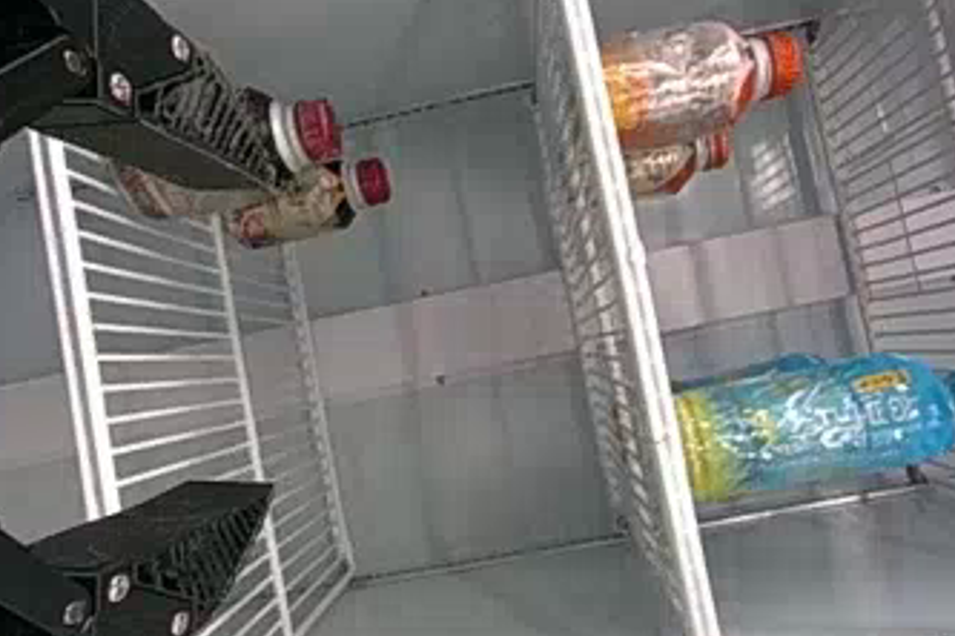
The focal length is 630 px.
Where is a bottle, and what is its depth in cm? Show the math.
Pixel: (853, 416)
Edge pixels: (840, 362), (861, 474)
Apparent size = √((861 - 840)² + (474 - 362)²) = 114 px
True size ≈ 6.5 cm
Distance from the camera = focal length × true size / apparent size = 630 × 6.5 / 114 = 35.9 cm
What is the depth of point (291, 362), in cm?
65.0
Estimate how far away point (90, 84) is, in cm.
11.8
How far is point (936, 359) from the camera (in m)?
0.593
